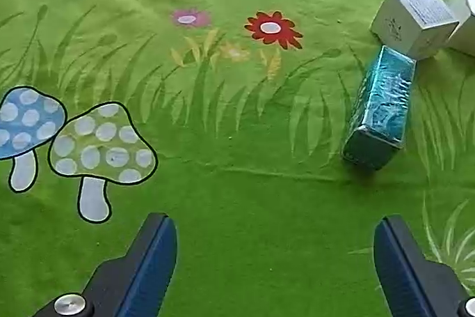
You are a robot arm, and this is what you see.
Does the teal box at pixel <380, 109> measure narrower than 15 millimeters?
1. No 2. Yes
1
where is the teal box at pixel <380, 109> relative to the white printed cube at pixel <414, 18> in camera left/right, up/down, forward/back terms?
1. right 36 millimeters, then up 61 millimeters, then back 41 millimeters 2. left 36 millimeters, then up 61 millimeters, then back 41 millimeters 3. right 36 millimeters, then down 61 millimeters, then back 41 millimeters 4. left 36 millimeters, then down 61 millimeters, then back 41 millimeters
4
